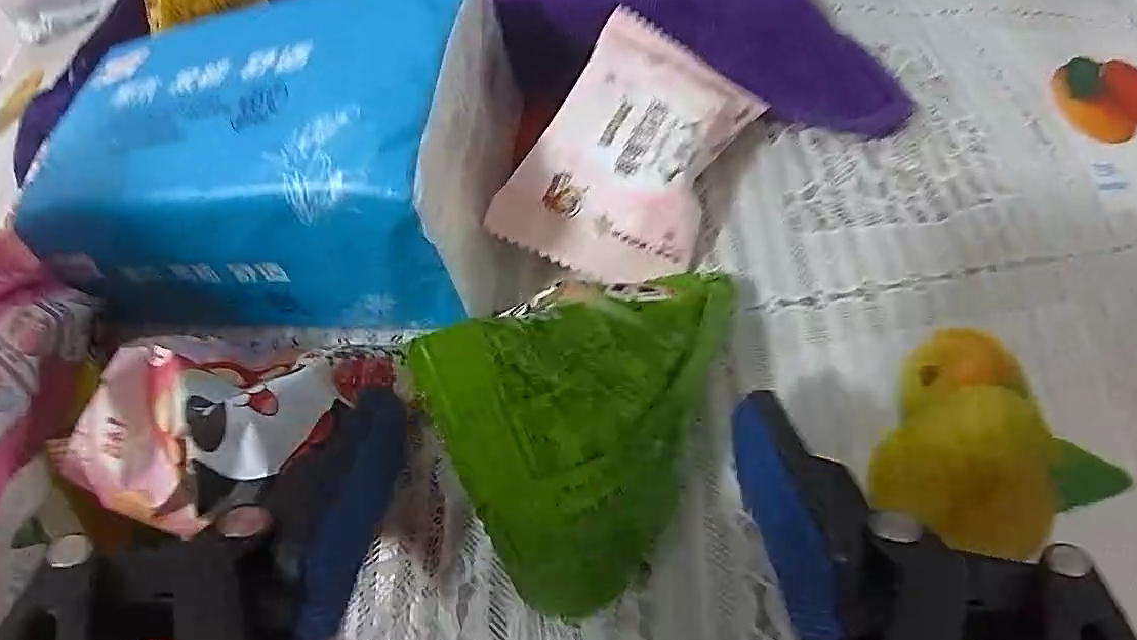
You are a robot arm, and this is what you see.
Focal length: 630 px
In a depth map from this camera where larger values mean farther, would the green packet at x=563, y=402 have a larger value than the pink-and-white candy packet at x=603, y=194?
no
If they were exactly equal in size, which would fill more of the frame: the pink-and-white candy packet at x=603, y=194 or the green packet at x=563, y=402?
the green packet
